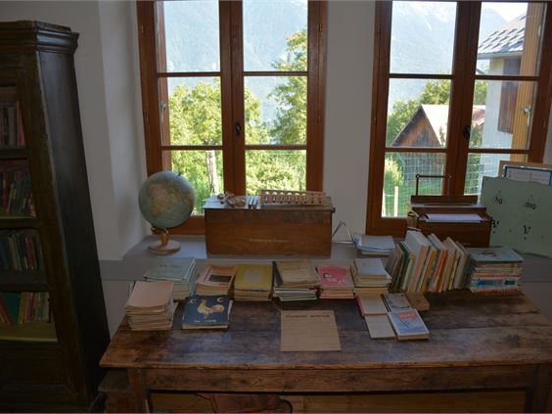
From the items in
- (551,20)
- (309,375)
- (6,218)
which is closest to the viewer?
(309,375)

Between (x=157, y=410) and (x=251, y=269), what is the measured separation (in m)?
0.97

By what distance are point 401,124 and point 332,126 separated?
437 millimetres

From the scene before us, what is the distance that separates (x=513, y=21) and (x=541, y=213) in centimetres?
112

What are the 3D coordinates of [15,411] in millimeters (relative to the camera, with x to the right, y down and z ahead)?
(-1344, 1054, 2236)

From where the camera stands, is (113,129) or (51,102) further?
(113,129)

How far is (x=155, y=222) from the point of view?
7.82ft

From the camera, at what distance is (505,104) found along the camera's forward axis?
2.57 metres

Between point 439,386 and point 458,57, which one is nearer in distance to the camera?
point 439,386

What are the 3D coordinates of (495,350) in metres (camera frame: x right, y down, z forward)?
(0.87, 0.57, 1.70)

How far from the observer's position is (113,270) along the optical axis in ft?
7.91

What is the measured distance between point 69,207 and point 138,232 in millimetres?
628

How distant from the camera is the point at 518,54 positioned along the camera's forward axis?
251cm

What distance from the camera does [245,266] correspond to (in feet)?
7.48

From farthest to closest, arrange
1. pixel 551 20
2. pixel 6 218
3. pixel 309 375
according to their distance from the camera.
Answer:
pixel 551 20, pixel 6 218, pixel 309 375

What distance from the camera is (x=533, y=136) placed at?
102 inches

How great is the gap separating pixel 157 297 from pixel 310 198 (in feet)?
3.11

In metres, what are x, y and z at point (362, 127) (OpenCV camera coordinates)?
(0.50, -0.46, 2.50)

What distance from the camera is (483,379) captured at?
1722 mm

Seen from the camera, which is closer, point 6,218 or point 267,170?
point 6,218

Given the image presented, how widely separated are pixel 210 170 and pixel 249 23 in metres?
0.88

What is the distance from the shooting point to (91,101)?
2217mm

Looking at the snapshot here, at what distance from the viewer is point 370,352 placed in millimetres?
1696
